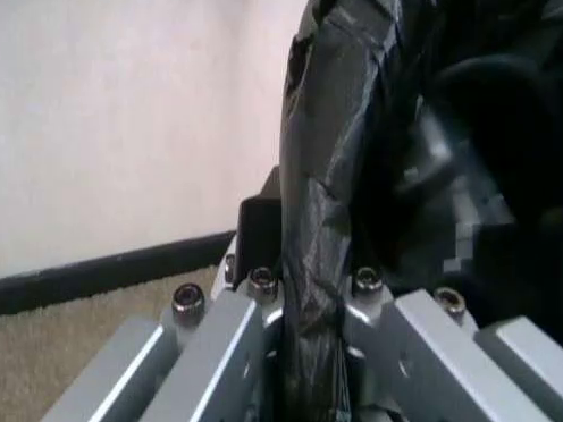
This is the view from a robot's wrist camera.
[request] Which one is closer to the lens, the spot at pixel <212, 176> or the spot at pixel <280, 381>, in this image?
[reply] The spot at pixel <280, 381>, by the look of it.
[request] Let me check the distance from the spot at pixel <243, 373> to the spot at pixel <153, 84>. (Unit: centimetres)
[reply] Estimated: 40.3 cm.
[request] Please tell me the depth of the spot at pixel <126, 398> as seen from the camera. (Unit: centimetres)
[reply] I'd say 7.0 cm.
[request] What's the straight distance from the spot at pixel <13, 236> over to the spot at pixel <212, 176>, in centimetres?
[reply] I get 26.4 cm.
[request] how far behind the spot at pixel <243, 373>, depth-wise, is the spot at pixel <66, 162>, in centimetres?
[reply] by 34.3 cm
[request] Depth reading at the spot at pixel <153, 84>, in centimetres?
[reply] It's roughly 42.9 cm from the lens.
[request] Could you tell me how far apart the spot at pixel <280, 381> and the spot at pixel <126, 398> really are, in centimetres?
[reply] Straight line: 3.8 cm.
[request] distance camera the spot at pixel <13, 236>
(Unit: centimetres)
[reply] 43.7 cm from the camera.
